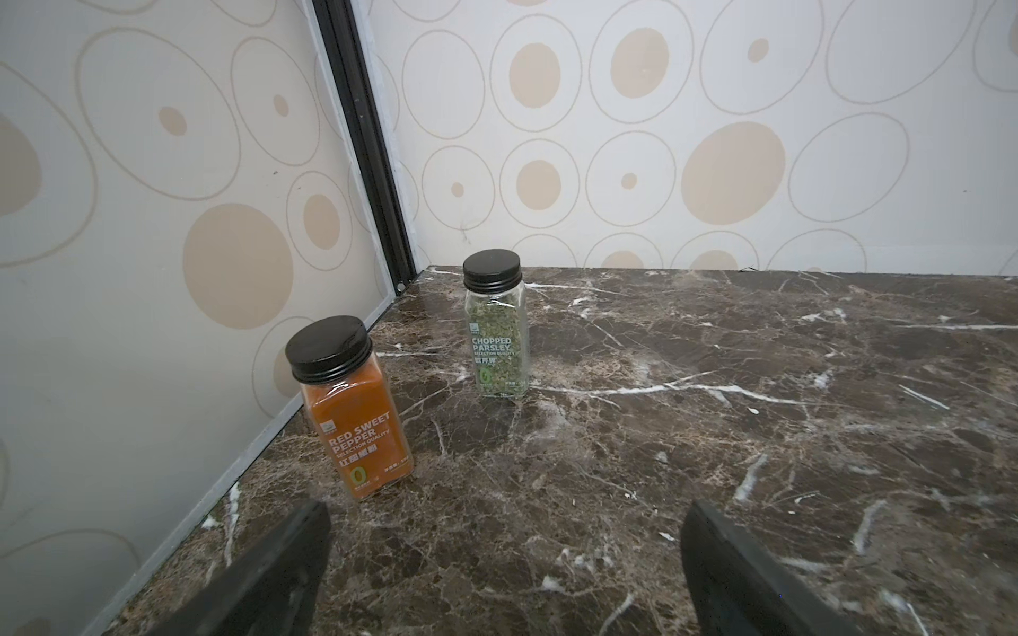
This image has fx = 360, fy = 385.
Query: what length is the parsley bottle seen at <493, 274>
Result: 11.0 cm
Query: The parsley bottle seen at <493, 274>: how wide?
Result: 4.4 cm
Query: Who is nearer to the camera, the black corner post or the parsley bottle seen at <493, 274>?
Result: the parsley bottle
